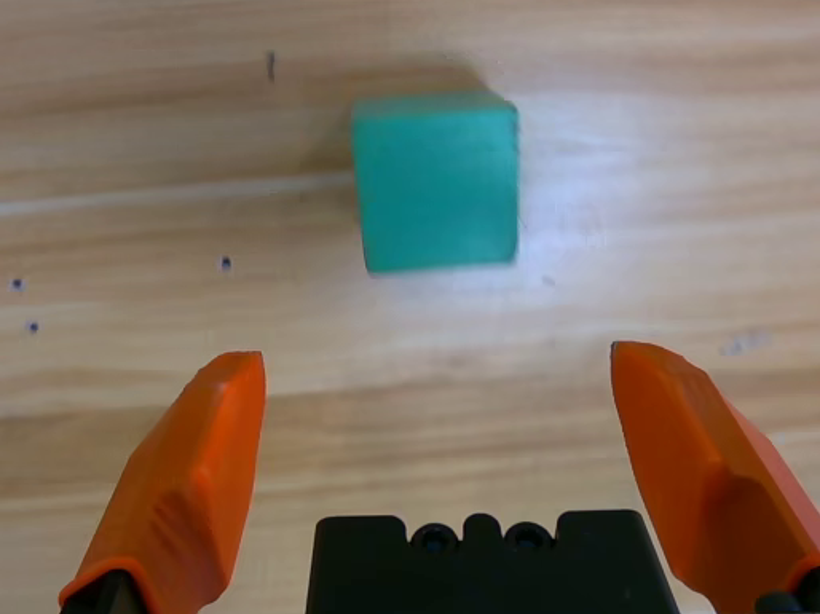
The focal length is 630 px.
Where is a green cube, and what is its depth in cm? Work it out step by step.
Position in the image: (436, 158)
Edge pixels: (358, 187), (517, 176)
Apparent size = sqrt((517 - 358)^2 + (187 - 176)^2) = 159 px
Physical size ≈ 3.9 cm
Depth = focal length * physical size / apparent size = 630 * 3.9 / 159 = 15.5 cm
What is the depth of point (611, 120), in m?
0.190
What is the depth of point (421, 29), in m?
0.177
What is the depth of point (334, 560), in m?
0.073
